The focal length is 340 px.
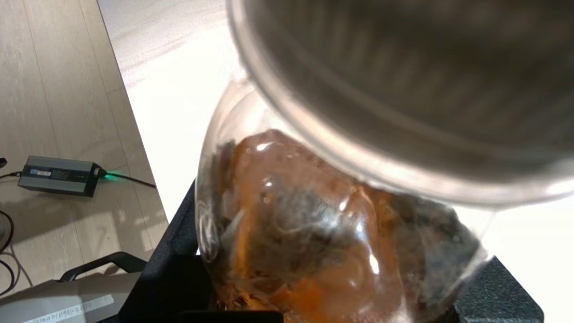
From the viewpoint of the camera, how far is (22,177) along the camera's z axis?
105.2 centimetres

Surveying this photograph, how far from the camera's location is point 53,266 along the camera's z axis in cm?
99.1

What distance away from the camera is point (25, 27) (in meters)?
1.383

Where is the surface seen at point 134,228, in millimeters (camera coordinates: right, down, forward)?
(-471, 207, 1019)

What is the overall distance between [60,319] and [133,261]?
0.570 ft

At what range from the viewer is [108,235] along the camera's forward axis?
101.5cm

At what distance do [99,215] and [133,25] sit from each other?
0.915 meters

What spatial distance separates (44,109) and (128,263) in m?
0.814

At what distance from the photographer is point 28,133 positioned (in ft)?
3.867

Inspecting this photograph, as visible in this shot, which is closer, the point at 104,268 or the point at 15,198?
the point at 104,268

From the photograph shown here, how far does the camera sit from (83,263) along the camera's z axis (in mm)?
990

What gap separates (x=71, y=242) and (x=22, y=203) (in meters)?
0.234

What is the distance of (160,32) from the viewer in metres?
0.297

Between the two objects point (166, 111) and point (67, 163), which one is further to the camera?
point (67, 163)

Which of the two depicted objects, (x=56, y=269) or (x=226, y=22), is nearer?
(x=226, y=22)

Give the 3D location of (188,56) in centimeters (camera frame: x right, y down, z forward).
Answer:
(-8.5, -9.0, 28.7)

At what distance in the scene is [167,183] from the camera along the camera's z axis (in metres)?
0.244
